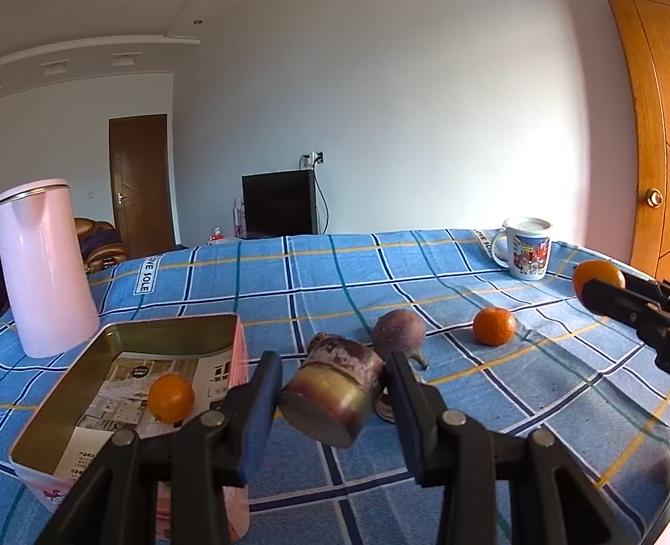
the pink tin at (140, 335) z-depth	26.3 cm
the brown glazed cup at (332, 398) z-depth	9.2 cm
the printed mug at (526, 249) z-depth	45.3 cm
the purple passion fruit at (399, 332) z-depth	25.4 cm
